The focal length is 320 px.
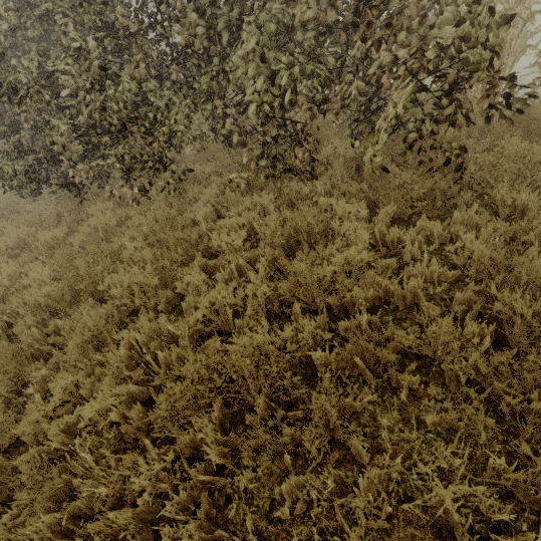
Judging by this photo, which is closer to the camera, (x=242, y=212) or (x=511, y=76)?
(x=511, y=76)

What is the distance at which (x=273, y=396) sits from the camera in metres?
2.95

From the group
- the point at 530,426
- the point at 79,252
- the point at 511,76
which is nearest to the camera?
the point at 530,426

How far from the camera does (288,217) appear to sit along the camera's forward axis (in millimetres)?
4373

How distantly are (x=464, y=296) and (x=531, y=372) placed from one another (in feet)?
3.23

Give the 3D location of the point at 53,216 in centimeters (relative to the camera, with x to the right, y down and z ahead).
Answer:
(-545, -136, 785)

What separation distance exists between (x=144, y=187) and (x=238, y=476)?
417cm

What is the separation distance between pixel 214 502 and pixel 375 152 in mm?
4244

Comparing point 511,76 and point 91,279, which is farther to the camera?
point 91,279

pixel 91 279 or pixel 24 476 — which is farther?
pixel 91 279

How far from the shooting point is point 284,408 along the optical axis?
2995 mm

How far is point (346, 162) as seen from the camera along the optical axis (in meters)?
5.43

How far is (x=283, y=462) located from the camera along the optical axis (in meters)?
2.66

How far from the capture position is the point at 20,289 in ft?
18.8

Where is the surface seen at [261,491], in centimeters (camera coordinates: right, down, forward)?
(-8, 177, 255)

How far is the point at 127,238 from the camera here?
5510mm

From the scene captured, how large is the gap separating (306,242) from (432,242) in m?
1.51

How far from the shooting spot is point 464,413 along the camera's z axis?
2446mm

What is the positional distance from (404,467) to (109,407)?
9.50ft

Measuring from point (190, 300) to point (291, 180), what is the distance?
2474 mm

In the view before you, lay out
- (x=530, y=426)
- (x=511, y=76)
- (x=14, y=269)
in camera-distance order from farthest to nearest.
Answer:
1. (x=14, y=269)
2. (x=511, y=76)
3. (x=530, y=426)

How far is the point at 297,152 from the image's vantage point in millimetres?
5188

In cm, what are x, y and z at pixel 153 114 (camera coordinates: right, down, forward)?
(-173, -228, 468)
